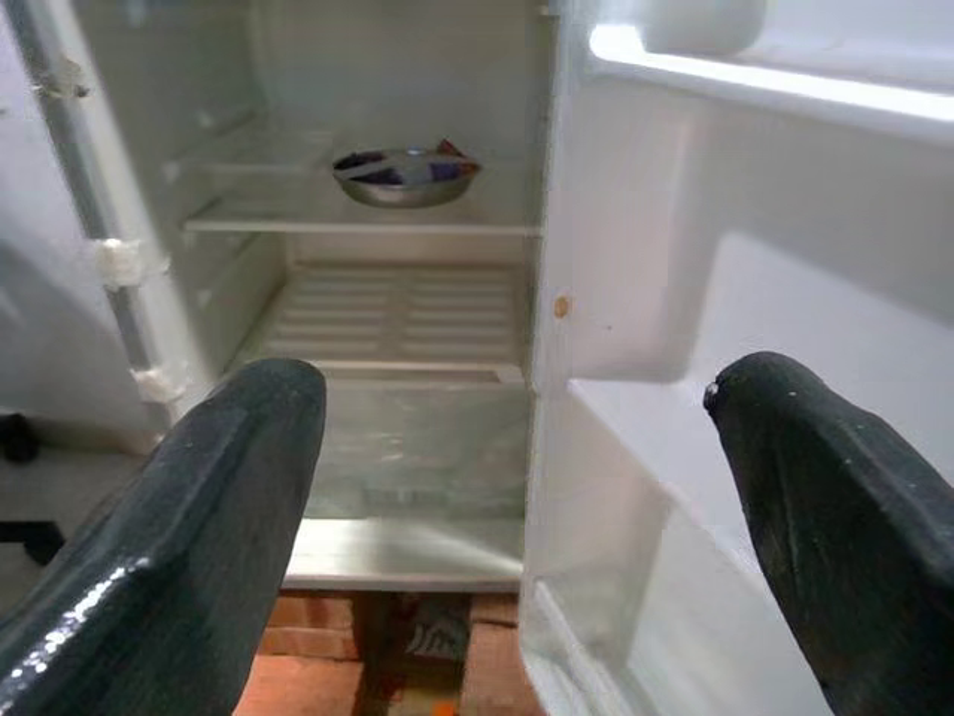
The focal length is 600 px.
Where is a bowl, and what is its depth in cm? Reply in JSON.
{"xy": [404, 175], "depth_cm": 60.6}
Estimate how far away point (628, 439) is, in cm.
34.2
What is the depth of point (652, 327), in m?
0.373
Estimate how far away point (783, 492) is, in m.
0.080
